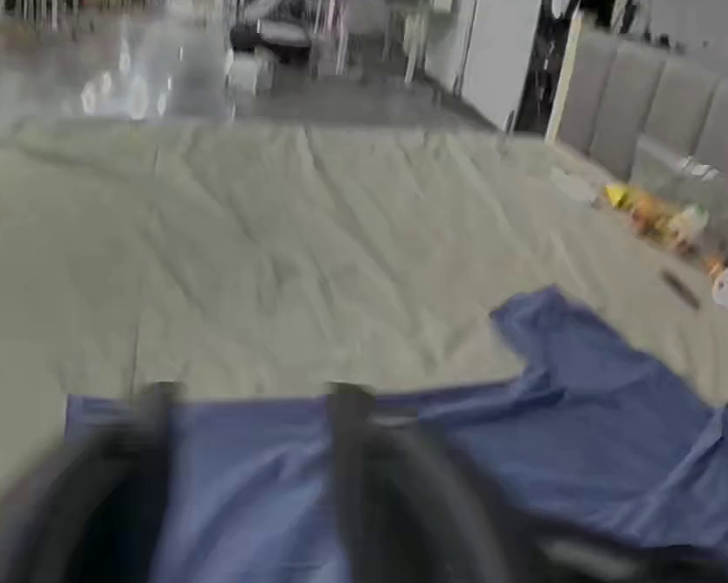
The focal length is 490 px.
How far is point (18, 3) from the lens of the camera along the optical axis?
4324 millimetres

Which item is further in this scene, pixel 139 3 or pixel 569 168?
pixel 139 3

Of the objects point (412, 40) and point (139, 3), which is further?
point (139, 3)

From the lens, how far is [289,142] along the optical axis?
979 millimetres

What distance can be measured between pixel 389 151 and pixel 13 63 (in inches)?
147.79

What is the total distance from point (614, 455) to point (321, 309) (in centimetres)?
35.3

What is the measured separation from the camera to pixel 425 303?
0.61 m

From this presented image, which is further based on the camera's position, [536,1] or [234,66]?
[234,66]

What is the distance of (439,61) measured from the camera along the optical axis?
399.3cm

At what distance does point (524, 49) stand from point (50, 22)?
521.0cm

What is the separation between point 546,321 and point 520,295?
59 mm

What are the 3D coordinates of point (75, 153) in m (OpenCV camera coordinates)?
(-0.510, -0.231, 0.748)

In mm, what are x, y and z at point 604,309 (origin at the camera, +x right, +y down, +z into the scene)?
(346, 40, 676)

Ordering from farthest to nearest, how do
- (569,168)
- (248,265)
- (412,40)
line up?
(412,40) → (569,168) → (248,265)

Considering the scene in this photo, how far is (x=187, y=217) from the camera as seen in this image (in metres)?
0.66

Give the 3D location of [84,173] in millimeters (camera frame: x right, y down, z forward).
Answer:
(-456, -180, 702)

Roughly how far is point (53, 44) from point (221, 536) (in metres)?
5.05

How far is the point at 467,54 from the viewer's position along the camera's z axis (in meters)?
3.48

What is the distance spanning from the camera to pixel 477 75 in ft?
11.02

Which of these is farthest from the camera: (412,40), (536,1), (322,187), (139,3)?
(139,3)

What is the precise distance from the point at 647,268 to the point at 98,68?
384.0cm

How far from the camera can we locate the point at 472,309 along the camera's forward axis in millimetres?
622

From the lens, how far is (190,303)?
0.52 metres
